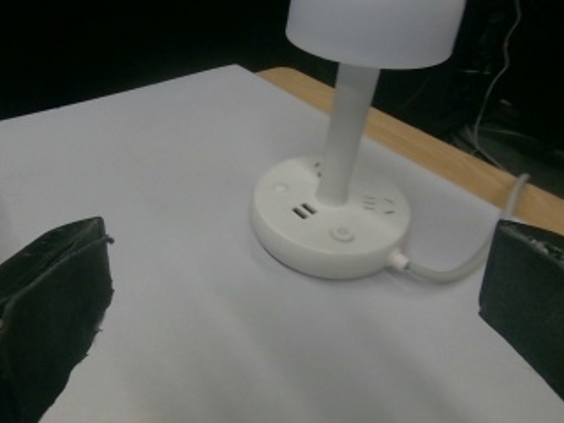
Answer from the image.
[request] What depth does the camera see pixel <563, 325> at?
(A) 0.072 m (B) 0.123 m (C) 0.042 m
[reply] (A)
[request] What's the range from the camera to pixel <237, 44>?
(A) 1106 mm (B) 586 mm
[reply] (B)
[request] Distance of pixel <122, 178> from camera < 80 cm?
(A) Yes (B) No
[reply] (A)
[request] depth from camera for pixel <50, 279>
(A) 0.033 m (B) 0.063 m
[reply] (B)
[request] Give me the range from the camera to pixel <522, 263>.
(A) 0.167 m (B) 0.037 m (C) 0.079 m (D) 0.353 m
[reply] (C)
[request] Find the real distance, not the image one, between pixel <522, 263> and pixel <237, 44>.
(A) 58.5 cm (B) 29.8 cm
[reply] (A)
